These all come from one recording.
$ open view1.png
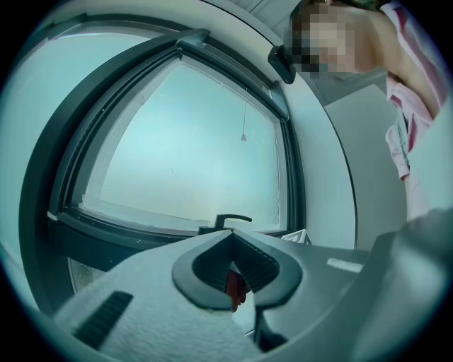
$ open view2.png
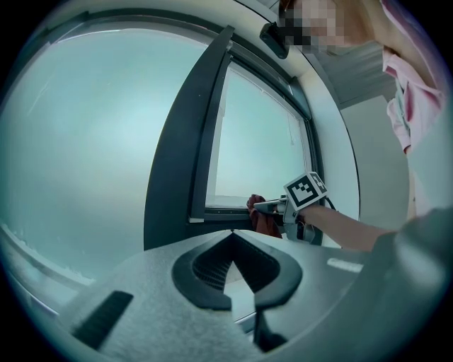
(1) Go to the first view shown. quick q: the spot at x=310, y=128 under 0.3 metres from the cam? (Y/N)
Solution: N
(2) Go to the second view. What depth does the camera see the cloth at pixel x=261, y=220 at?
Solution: 0.285 metres
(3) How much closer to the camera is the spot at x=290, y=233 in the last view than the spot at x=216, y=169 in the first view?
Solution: 0.143 metres
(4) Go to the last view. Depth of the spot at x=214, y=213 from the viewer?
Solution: 0.269 metres
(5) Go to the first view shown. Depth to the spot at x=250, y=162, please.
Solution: 0.482 metres
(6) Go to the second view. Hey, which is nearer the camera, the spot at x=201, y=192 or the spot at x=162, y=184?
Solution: The spot at x=162, y=184
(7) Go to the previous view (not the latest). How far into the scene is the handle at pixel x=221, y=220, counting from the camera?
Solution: 0.304 metres
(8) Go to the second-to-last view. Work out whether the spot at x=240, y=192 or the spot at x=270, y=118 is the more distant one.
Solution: The spot at x=270, y=118
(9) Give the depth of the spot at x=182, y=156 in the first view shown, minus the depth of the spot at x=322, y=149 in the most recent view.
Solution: -0.379 metres
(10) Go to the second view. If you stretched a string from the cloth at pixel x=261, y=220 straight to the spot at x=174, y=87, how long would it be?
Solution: 0.535 metres
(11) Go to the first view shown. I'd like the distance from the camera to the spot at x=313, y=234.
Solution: 0.426 metres
